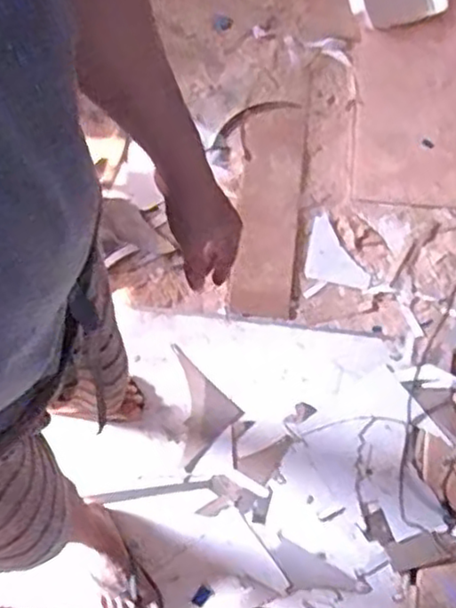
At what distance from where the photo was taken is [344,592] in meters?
1.267

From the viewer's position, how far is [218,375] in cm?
143.1

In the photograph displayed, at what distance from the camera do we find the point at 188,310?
1.480 m

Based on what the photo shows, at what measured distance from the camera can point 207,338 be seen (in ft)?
4.805

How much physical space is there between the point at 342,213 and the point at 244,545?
770 millimetres

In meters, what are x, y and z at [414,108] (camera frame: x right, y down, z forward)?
(0.436, -0.448, 1.676)

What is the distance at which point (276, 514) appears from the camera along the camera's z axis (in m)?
1.321

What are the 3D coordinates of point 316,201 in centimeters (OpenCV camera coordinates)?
(20.2, -22.8, 159.9)

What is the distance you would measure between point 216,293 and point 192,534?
516mm

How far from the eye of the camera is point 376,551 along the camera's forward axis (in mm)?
1298

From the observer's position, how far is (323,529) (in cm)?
131.4

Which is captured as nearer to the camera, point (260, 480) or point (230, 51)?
point (260, 480)

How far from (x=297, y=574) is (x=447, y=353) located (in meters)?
0.564

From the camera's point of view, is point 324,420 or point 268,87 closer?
point 324,420

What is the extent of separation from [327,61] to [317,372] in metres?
0.752

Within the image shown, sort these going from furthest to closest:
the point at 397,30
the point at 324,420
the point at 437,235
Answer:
the point at 397,30 > the point at 437,235 > the point at 324,420

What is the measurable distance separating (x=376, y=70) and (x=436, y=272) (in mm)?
514

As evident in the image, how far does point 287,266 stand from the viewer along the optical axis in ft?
5.076

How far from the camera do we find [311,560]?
1.293 meters

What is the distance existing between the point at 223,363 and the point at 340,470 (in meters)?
0.332

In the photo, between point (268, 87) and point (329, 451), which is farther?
point (268, 87)

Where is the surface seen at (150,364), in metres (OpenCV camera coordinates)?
(-0.163, 0.128, 1.430)

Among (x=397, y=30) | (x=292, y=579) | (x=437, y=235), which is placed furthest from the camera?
(x=397, y=30)
